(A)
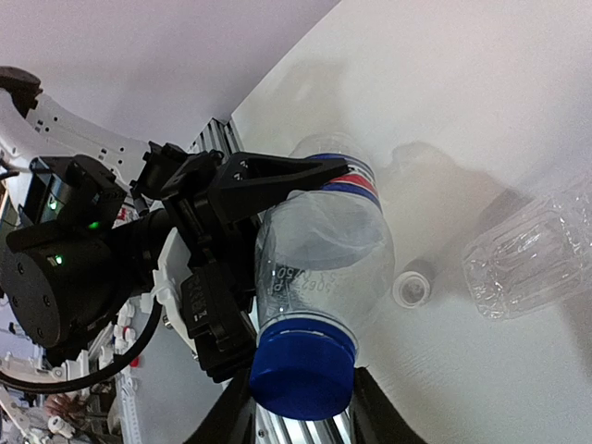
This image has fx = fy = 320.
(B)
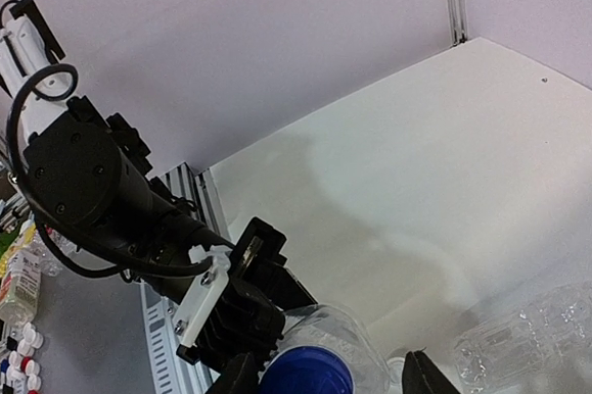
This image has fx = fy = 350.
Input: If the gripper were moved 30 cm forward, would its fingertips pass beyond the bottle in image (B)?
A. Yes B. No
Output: A.
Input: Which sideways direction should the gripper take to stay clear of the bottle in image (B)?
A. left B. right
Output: A.
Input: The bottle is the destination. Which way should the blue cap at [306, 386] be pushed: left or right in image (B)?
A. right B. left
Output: A.
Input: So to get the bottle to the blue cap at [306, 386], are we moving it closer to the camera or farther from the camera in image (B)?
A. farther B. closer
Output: B.
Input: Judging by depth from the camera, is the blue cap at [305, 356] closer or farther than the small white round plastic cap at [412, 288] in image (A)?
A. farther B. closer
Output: B.
